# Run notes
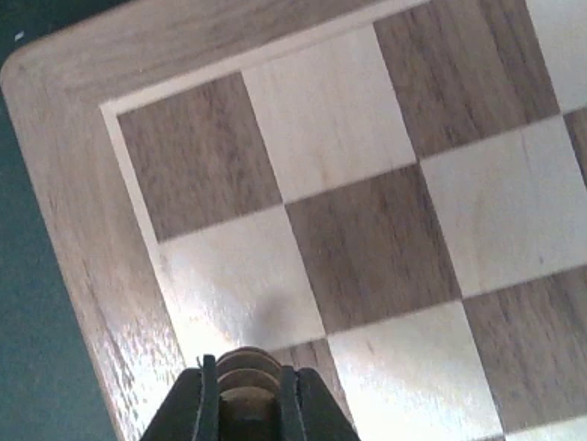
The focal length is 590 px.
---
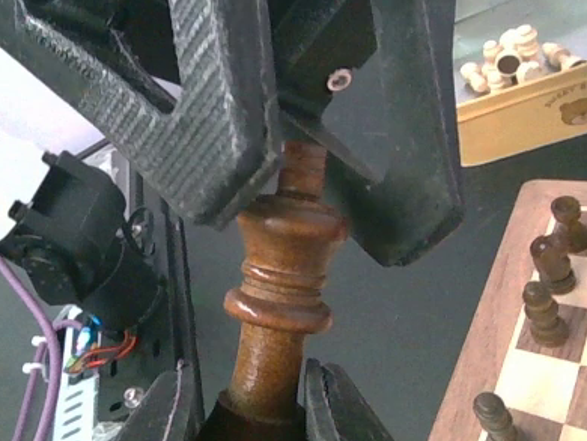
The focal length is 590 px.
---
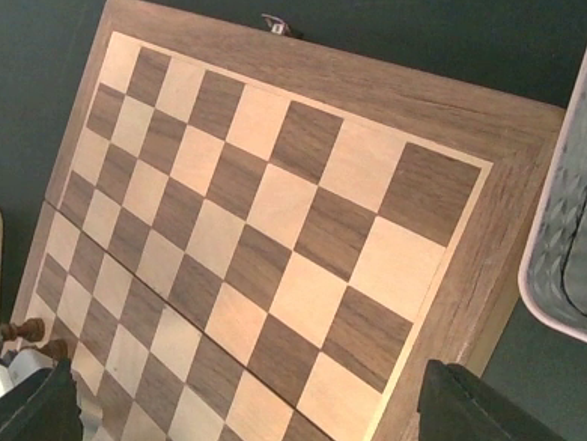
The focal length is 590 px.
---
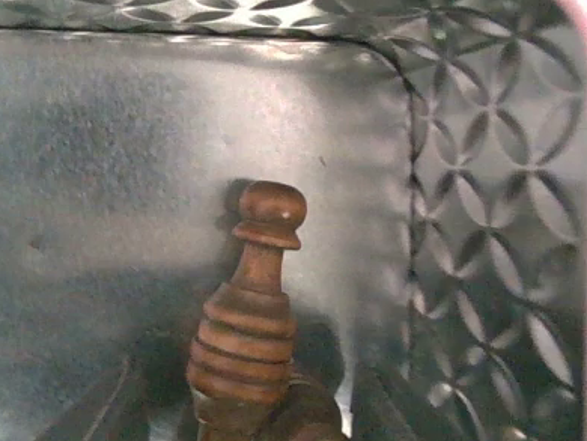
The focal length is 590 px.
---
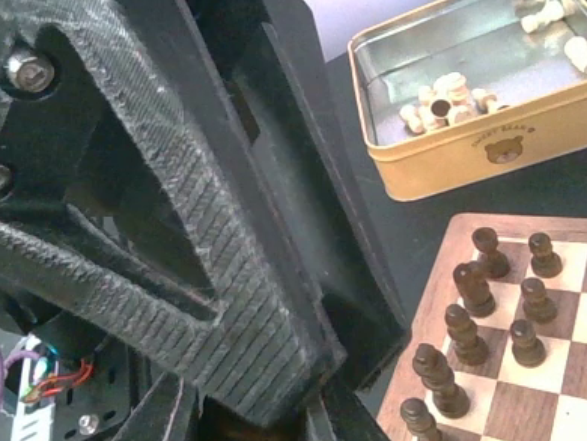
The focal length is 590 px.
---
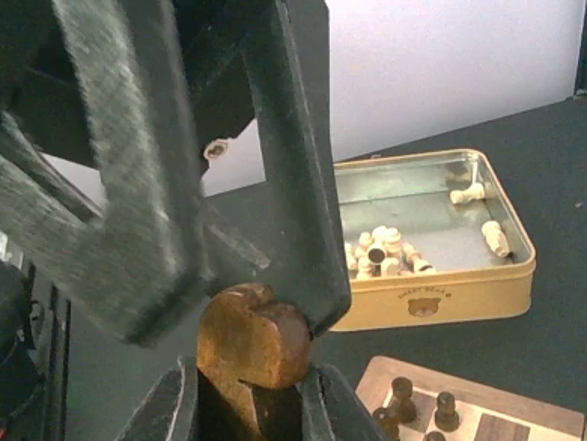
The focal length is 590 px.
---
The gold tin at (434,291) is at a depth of 0.493 m.
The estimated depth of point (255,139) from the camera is 0.767 m.
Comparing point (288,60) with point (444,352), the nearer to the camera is point (288,60).
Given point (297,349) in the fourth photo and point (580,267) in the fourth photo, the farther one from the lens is point (297,349) in the fourth photo.
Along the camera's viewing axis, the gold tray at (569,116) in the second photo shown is 0.402 m out.
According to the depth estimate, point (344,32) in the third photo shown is 0.277 m from the camera.
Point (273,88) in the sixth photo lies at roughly 0.112 m from the camera.
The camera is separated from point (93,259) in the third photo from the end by 0.097 m.
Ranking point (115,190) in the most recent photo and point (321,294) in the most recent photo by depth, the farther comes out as point (321,294) in the most recent photo.
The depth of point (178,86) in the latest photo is 0.074 m.
